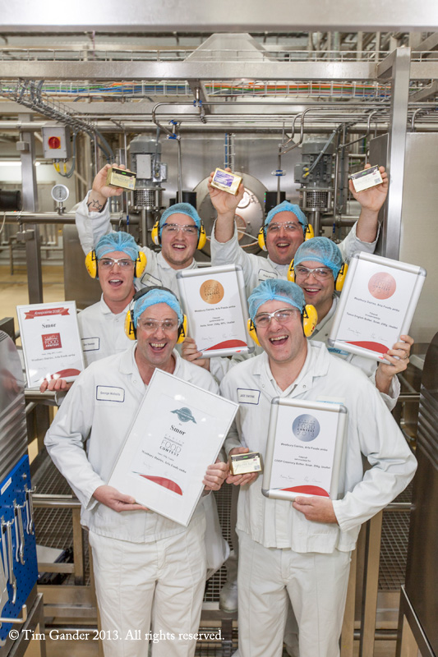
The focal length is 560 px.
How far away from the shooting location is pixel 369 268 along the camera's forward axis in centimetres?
181

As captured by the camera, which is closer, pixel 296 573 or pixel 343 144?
pixel 296 573

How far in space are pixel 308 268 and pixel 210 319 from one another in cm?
43

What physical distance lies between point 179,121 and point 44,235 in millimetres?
10313

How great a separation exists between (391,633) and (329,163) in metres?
2.85

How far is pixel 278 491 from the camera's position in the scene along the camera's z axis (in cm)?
170

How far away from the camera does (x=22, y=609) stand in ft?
5.11

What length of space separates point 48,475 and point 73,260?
1.84 metres

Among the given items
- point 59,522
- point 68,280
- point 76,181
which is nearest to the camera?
point 59,522

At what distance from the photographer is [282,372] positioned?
1.83m

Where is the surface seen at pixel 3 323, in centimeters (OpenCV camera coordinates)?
(-83, -2, 216)

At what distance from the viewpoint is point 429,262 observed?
7.61ft

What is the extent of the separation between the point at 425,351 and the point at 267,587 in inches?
52.0

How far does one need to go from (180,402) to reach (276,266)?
122cm

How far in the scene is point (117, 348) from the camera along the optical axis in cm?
233

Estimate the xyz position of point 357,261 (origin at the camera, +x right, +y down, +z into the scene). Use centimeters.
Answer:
(45, -22, 181)

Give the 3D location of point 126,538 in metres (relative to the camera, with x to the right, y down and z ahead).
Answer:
(-0.29, 0.66, 1.76)

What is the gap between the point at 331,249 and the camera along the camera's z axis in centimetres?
217

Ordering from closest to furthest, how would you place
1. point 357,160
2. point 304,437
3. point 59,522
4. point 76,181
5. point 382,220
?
point 304,437
point 382,220
point 59,522
point 357,160
point 76,181

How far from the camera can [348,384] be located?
177 cm

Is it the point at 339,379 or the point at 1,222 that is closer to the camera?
the point at 339,379

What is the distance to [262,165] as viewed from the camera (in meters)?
4.96

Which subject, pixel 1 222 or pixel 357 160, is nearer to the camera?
pixel 1 222
